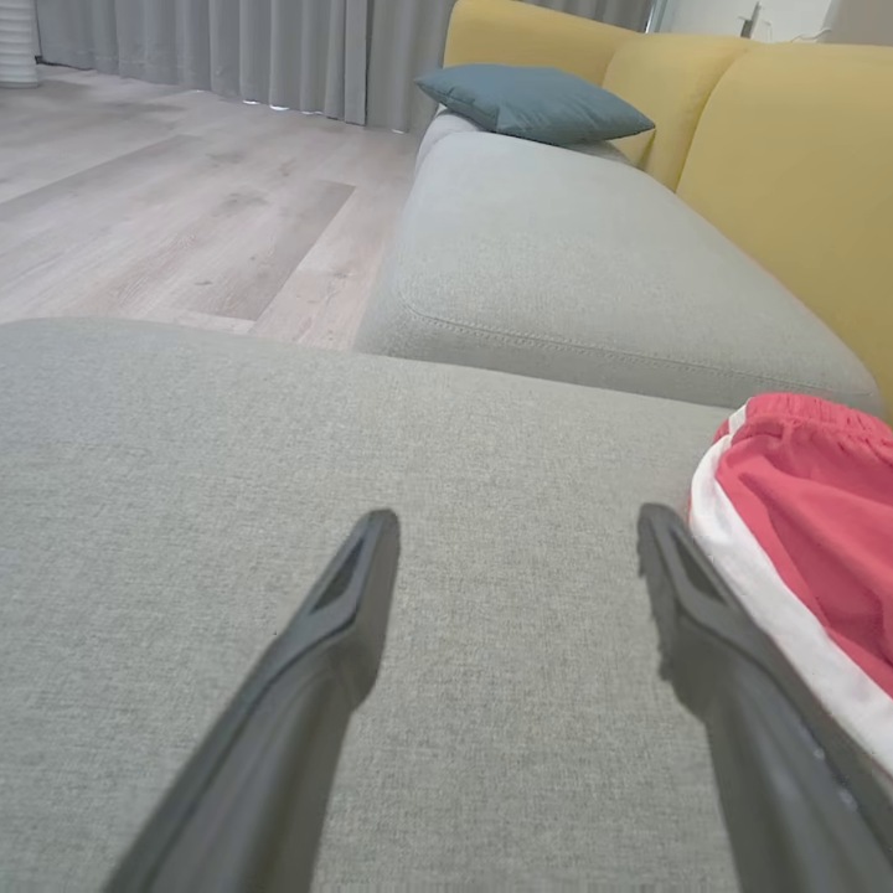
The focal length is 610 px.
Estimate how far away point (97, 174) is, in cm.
171.2
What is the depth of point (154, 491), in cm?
24.5
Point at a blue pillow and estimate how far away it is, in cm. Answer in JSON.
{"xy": [533, 103], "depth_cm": 146.2}
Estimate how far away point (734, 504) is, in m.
0.254
